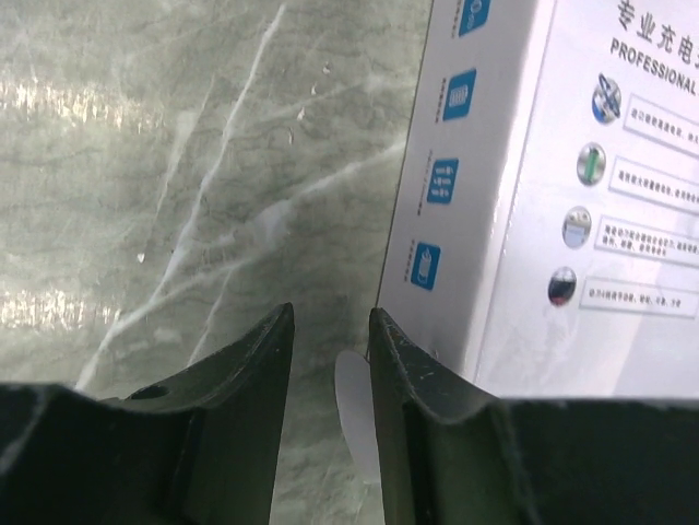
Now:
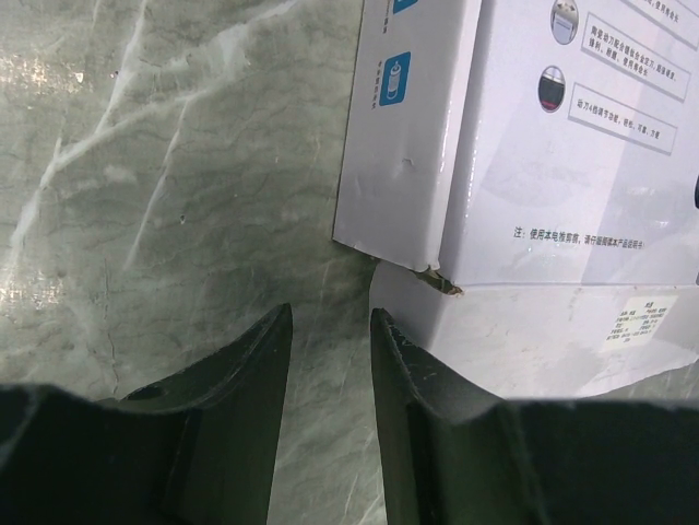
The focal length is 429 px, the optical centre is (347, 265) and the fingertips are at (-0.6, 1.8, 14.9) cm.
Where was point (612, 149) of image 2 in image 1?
[627, 324]
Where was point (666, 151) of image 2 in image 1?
[689, 316]
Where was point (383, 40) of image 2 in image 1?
[417, 221]
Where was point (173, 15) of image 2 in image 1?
[224, 200]
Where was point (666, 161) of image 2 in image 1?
[689, 324]
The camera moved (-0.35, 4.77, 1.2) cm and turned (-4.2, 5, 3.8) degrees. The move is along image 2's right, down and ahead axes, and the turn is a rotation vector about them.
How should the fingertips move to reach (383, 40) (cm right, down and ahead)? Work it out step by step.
In image 1: (417, 221)
Lens distortion: small
Corrected for the turn = (417, 221) rotated by (4.2, -5, -3.8) degrees = (375, 186)
Shift in y = 186 - 40 = 146 px
Pixels from centre = 186 - 265 = -79 px
Depth = (focal length × move down - pixels from centre × move ahead) / shift = (429 × 4.77 - (-79) × 1.2) / 146 = (2046.33 - (-94.8)) / 146 = 2141.13 / 146 = 14.7 cm
Right of the camera = (x - centre x) × depth / focal length = (383 - 347) × 14.7 / 429 = 1.2 cm
Down from the camera = (y - centre y) × depth / focal length = (40 - 265) × 14.7 / 429 = -7.7 cm
From the fingertips = (right, down, depth) - fingertips = (1.2, -7.7, 14.7) - (-0.6, 1.8, 14.9) = (1.8, -9.5, -0.2) cm
Between the fingers? no
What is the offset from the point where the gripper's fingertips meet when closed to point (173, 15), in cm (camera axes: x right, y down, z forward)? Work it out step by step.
In image 1: (224, 200)
Lens distortion: small
Corrected for the turn = (224, 200) rotated by (4.2, -5, -3.8) degrees = (175, 175)
Shift in y = 175 - 15 = 160 px
Pixels from centre = 175 - 265 = -90 px
Depth = (focal length × move down - pixels from centre × move ahead) / shift = (429 × 4.77 - (-90) × 1.2) / 160 = (2046.33 - (-108)) / 160 = 2154.33 / 160 = 13.5 cm
Right of the camera ≈ -5.6 cm
Down from the camera ≈ -8.0 cm
From the fingertips = (right, down, depth) - fingertips = (-5.6, -8.0, 13.5) - (-0.6, 1.8, 14.9) = (-5.0, -9.8, -1.4) cm
Between the fingers? no
